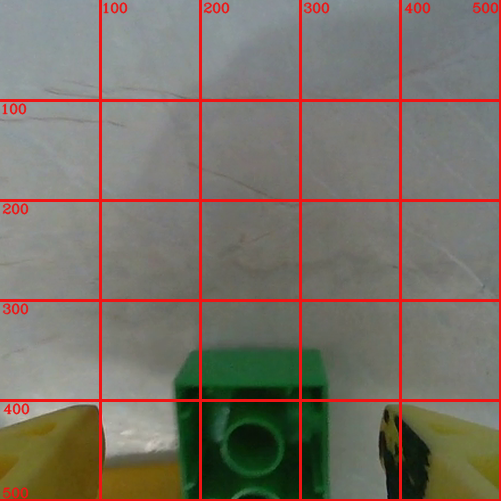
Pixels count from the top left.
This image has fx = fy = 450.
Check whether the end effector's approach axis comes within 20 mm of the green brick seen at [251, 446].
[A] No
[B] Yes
B

